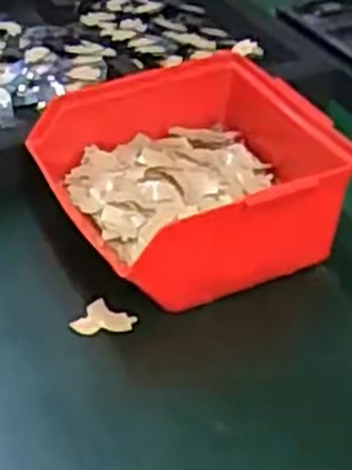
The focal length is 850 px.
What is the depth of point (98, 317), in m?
0.416
